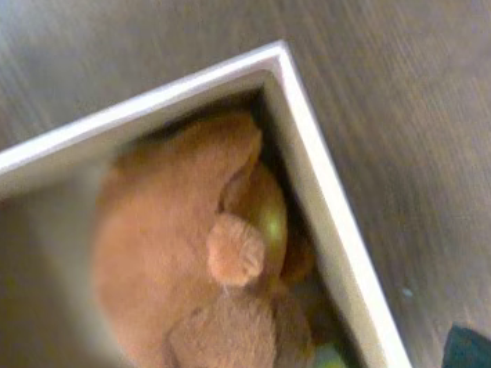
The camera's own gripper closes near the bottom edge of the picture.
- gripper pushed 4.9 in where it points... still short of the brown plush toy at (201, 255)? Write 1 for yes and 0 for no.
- 0
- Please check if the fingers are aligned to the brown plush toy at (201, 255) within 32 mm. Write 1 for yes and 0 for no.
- 1
